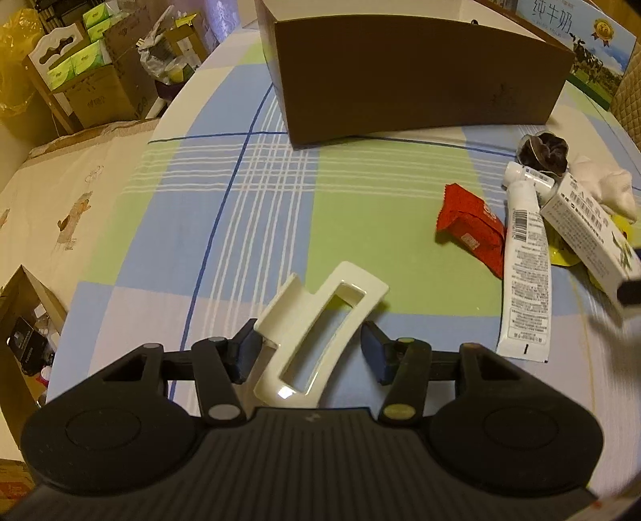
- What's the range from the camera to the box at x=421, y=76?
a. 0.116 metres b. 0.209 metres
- b
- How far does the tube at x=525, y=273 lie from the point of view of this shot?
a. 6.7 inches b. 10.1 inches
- a
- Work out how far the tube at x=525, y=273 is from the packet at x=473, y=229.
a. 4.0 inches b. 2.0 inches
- b
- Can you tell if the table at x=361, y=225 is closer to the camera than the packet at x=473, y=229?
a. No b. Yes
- a
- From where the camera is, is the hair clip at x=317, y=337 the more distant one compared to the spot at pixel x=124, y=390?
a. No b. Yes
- b
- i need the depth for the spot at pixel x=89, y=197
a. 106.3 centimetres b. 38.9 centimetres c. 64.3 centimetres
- c
